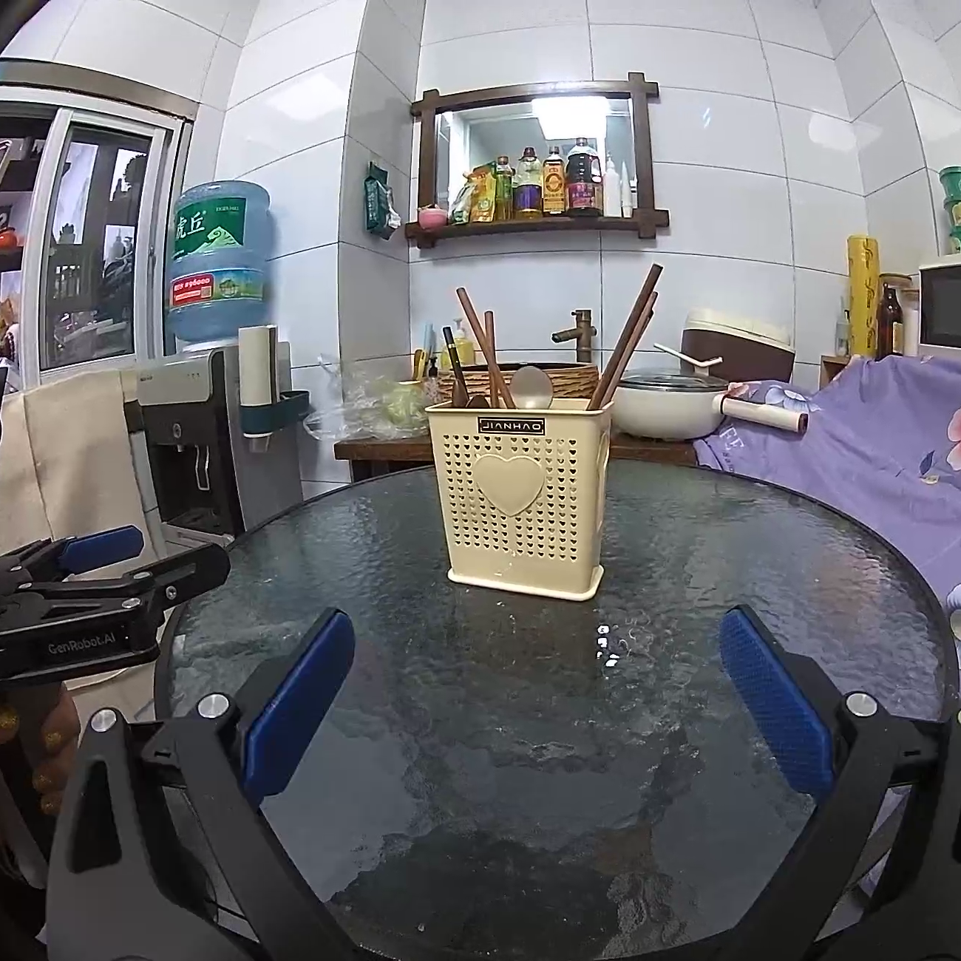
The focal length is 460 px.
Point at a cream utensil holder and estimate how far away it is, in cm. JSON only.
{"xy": [521, 478], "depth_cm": 34.2}
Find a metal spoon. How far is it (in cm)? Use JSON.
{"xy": [529, 381], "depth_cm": 36.5}
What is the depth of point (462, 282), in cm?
126.6
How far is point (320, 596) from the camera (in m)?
0.36
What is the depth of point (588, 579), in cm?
36.0
